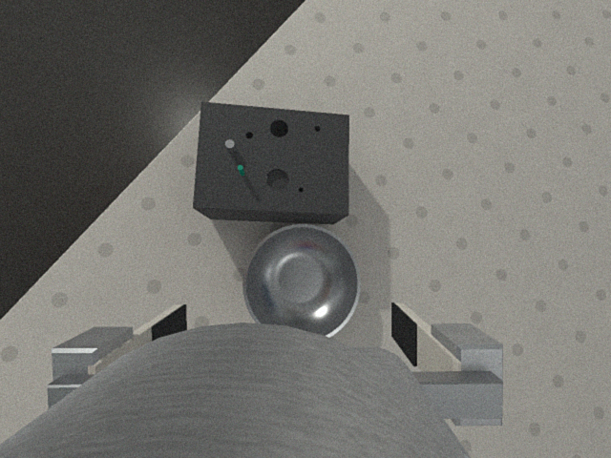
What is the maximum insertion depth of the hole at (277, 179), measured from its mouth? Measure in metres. 0.005 meters.
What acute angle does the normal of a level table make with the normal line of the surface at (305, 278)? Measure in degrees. 0°.
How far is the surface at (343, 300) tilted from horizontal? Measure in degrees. 55°.
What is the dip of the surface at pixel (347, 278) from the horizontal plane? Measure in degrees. 58°.
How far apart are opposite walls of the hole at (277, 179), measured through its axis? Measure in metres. 0.019 meters.
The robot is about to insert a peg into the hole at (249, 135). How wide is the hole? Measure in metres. 0.006 meters.
